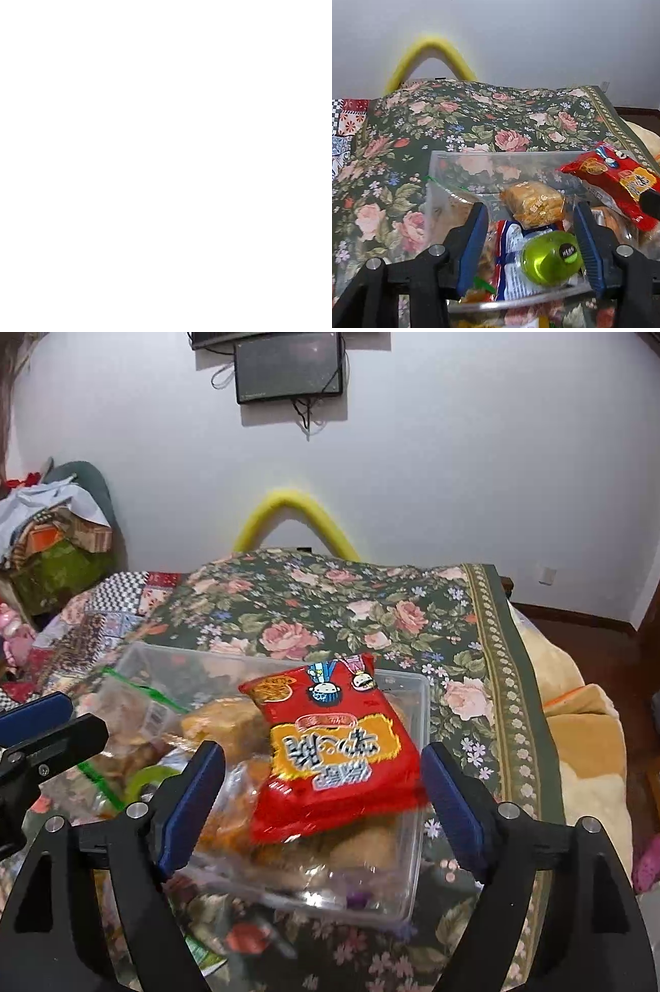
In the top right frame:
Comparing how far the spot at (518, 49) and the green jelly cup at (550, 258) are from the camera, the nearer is the green jelly cup at (550, 258).
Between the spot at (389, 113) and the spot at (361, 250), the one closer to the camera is the spot at (361, 250).
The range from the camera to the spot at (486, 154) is 9 inches.
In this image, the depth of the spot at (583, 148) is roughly 15 inches.
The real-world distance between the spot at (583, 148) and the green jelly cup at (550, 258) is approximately 11 inches.
